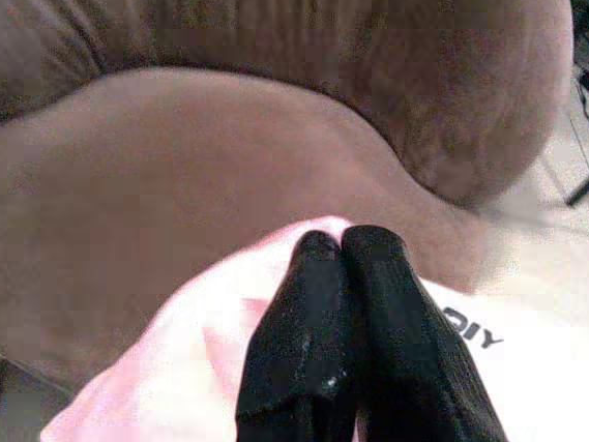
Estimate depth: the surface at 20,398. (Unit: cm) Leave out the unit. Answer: 76.3
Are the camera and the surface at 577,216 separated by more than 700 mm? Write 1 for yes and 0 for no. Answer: 1
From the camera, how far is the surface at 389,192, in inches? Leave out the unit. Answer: 23.4
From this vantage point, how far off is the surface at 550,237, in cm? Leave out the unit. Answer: 109.3
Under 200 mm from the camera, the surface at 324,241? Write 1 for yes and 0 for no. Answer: 1
